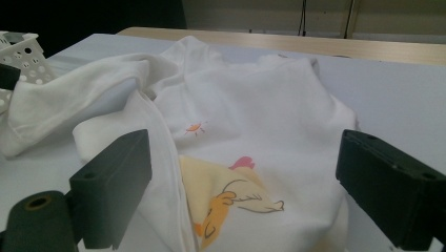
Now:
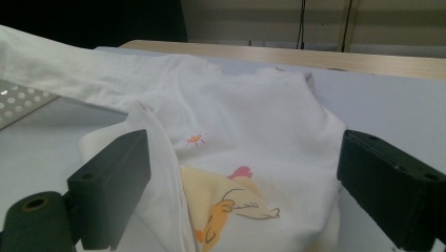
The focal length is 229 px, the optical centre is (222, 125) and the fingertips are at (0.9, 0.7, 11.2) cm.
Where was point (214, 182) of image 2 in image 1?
[214, 172]
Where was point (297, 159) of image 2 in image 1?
[302, 148]
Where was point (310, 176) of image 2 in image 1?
[317, 167]
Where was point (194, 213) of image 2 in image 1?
[193, 205]
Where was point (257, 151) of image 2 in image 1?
[259, 141]
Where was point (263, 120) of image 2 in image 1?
[266, 108]
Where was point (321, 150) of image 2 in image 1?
[328, 139]
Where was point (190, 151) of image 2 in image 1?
[190, 141]
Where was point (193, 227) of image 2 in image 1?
[191, 220]
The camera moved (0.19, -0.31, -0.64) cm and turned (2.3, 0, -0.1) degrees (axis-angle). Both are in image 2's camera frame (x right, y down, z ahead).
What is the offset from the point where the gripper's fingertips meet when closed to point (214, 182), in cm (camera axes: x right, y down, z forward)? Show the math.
In image 1: (214, 172)
Lens distortion: small
Corrected for the turn = (214, 172) rotated by (-2.3, 0, 0.1) degrees = (214, 182)
Parallax in x = 214 - 214 = 0 px, too small to triangulate
Depth by eye ≈ 14.8 cm
Right of the camera = (x - centre x) · depth / focal length = (214 - 222) · 14.8 / 229 = -0.5 cm
Down from the camera = (y - centre y) · depth / focal length = (182 - 125) · 14.8 / 229 = 3.7 cm
Offset = (right, down, depth) - fingertips = (-0.5, 3.7, 14.8) - (0.9, 0.7, 11.2) = (-1.4, 3.0, 3.6) cm
Between the fingers? no
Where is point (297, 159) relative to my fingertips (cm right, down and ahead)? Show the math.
In image 1: (302, 148)
Lens distortion: small
Corrected for the turn = (302, 148) rotated by (-2.3, 0, 0.1) degrees = (302, 157)
Parallax in x = 302 - 297 = 5 px, too small to triangulate
Depth by eye ≈ 17.7 cm
Right of the camera = (x - centre x) · depth / focal length = (297 - 222) · 17.7 / 229 = 5.8 cm
Down from the camera = (y - centre y) · depth / focal length = (159 - 125) · 17.7 / 229 = 2.6 cm
Offset = (right, down, depth) - fingertips = (5.8, 2.6, 17.7) - (0.9, 0.7, 11.2) = (4.9, 1.9, 6.5) cm
Between the fingers? no
